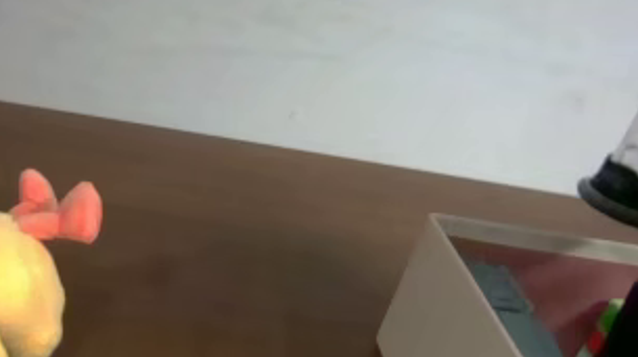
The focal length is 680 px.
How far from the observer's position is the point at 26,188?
0.344m

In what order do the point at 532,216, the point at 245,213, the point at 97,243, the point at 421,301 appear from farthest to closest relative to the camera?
the point at 532,216, the point at 245,213, the point at 97,243, the point at 421,301

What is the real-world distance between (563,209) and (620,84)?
0.127m

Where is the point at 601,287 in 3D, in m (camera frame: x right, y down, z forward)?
(0.161, 0.064, 0.422)

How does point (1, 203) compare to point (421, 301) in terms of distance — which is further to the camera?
point (1, 203)

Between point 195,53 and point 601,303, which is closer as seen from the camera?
point 601,303

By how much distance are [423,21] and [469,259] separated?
293 mm

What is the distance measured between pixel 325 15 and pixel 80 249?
30.4cm

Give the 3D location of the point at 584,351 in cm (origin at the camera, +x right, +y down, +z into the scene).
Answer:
(16.1, 10.7, 44.3)

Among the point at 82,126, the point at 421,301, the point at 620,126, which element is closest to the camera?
the point at 421,301

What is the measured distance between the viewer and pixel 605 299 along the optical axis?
0.427 meters

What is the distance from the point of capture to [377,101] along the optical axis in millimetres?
646

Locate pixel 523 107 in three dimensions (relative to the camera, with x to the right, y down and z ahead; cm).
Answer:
(18.9, -6.6, 68.1)

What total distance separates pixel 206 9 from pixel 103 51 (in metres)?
0.095

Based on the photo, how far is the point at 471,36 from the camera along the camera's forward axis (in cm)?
63.5

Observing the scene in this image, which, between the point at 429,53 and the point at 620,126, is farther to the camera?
the point at 620,126

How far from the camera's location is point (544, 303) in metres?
0.420

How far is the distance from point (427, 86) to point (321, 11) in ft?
0.412

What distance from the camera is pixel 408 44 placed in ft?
2.057

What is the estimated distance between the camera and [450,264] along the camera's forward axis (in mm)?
348

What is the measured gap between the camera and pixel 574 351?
1.463 ft

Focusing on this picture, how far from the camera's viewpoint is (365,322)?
433 millimetres

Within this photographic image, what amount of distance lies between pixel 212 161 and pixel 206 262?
6.03 inches
